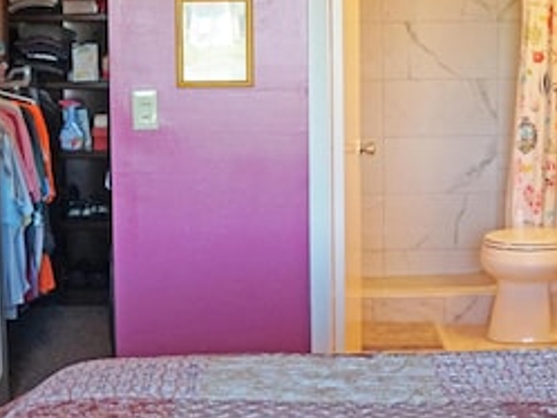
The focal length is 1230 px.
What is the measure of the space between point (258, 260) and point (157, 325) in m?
0.36

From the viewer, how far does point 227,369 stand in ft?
7.38

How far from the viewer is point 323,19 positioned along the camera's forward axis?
356 cm

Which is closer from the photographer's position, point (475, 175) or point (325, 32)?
point (325, 32)

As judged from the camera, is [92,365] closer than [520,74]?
Yes

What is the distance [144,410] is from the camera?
2029 millimetres

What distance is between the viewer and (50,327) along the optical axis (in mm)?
5249

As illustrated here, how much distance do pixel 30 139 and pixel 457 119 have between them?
2.09m

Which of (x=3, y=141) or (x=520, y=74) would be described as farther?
(x=520, y=74)

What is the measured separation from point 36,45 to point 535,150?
7.43ft

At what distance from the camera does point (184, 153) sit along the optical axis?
12.0 ft

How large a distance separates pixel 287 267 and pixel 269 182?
0.26m

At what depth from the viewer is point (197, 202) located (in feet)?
12.1

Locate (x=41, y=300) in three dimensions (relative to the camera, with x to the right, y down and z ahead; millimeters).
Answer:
(-1046, 403, 5514)

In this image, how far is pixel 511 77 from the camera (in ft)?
18.9

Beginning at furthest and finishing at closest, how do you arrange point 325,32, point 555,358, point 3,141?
point 3,141, point 325,32, point 555,358

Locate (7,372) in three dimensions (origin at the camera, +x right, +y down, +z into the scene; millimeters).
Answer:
(-986, 593, 4571)

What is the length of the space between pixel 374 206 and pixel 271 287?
222 centimetres

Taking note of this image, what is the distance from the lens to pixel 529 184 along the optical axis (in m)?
5.51

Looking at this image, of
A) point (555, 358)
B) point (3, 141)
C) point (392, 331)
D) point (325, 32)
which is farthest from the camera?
point (392, 331)

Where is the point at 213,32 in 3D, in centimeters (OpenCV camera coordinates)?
(-19, -52, 359)

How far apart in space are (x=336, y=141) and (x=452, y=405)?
1.72 metres

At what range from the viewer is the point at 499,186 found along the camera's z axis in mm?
5858
